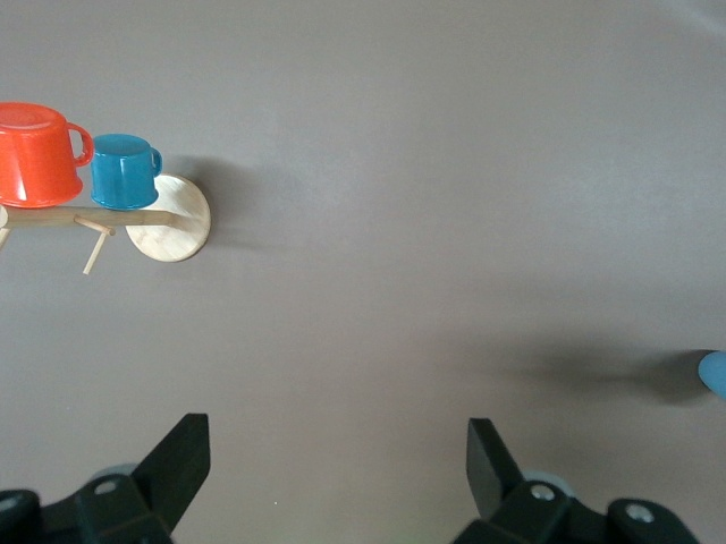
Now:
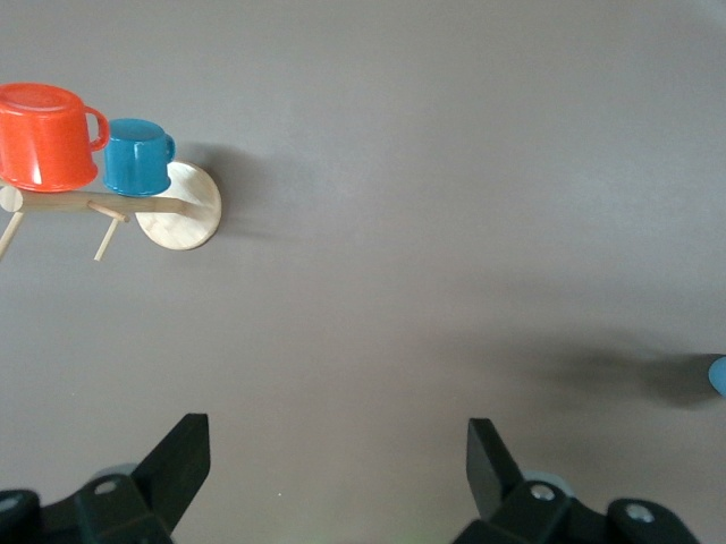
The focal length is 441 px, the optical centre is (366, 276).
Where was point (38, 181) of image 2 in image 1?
[22, 198]
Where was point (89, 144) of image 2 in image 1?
[73, 160]
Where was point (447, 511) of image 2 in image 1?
[444, 516]
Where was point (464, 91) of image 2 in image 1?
[446, 97]
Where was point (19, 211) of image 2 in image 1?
[5, 227]
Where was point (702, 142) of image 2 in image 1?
[682, 140]
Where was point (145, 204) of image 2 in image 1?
[133, 217]
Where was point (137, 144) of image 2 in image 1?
[123, 159]
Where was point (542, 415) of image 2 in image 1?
[536, 416]
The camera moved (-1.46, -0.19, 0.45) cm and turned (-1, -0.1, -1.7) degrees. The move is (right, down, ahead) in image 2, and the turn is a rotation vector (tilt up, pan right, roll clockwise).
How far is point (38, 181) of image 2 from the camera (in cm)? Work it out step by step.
Same point in image 1: (22, 198)
Lens distortion: small
With the camera's turn undone = (22, 198) rotated by (1, 0.1, 1.7) degrees = (25, 180)
Shift in x = 25 - 38 = -13 px
Pixels from centre = 25 - 366 = -341 px
Depth = (focal length * move right - pixels from centre * move ahead) / shift = (441 * (-1.46) - (-341) * 0.45) / (-13) = (-643.86 - (-153.45)) / (-13) = -490.41 / (-13) = 37.7 cm
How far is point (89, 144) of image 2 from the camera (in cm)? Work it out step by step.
Same point in image 1: (73, 160)
Lens distortion: small
With the camera's turn undone = (73, 160) rotated by (1, 0.1, 1.7) degrees = (76, 143)
Shift in x = 76 - 89 = -13 px
Pixels from centre = 76 - 366 = -290 px
Depth = (focal length * move right - pixels from centre * move ahead) / shift = (441 * (-1.46) - (-290) * 0.45) / (-13) = (-643.86 - (-130.5)) / (-13) = -513.36 / (-13) = 39.5 cm
